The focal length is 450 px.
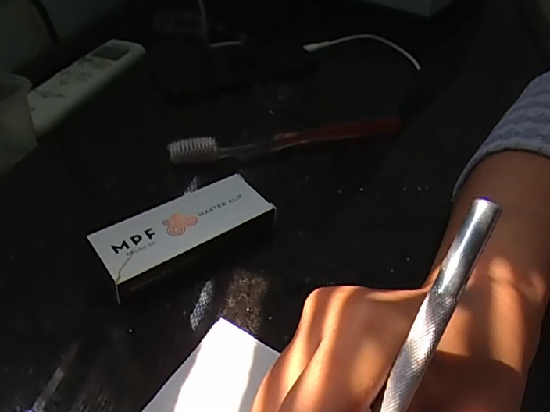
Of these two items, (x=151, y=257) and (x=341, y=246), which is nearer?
(x=151, y=257)

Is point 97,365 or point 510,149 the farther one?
point 510,149

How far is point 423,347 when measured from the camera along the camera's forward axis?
0.122 metres

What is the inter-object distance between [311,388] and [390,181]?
9.01 inches

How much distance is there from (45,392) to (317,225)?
6.83 inches

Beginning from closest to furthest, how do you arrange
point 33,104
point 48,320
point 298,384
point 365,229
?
1. point 298,384
2. point 48,320
3. point 365,229
4. point 33,104

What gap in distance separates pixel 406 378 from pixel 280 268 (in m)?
0.145

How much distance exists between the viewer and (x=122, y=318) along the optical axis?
0.228m

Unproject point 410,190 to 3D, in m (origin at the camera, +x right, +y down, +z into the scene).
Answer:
(0.097, -0.011, 0.320)

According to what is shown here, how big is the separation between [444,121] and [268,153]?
52.0 cm

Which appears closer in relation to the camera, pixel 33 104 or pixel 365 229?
pixel 365 229

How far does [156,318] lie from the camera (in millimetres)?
231

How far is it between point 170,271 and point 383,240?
13.3 cm

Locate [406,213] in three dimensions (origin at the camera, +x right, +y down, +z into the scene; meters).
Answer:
(0.090, 0.005, 0.306)

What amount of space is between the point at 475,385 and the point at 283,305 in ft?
0.405

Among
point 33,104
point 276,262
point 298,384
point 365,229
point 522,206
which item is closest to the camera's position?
point 298,384

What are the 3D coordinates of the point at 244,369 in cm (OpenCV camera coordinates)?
(-1.5, 7.9, 21.5)

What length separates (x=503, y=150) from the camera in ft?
0.798

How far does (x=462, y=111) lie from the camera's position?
737mm

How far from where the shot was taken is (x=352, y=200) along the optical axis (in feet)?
1.012

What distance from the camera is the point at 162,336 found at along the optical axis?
0.742ft

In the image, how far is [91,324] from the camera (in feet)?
0.742

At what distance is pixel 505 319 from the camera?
163 mm
